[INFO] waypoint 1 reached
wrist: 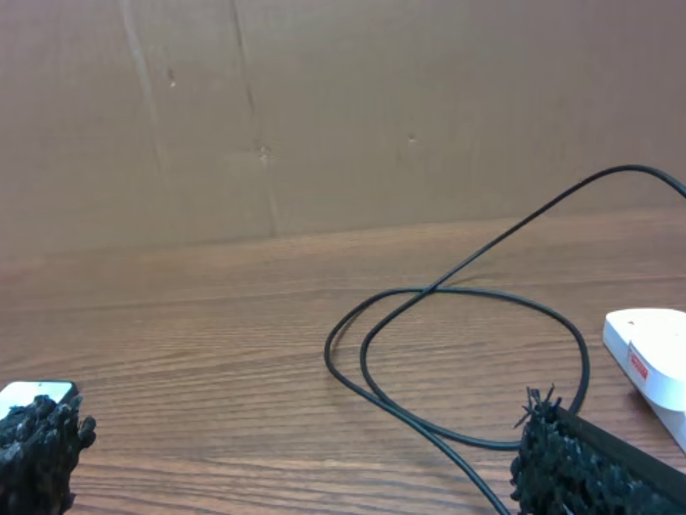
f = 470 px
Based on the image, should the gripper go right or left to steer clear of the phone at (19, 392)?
right
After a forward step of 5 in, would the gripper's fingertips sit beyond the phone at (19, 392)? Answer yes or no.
no
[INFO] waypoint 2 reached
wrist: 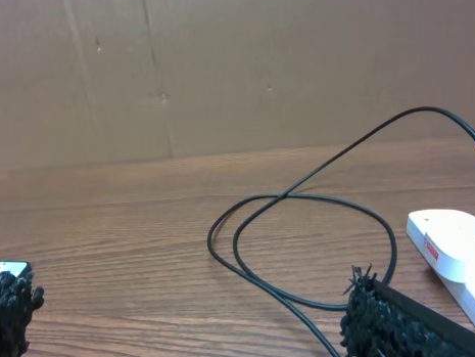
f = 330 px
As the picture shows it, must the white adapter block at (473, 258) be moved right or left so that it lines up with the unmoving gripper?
left
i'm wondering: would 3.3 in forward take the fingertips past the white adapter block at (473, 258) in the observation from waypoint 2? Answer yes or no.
no
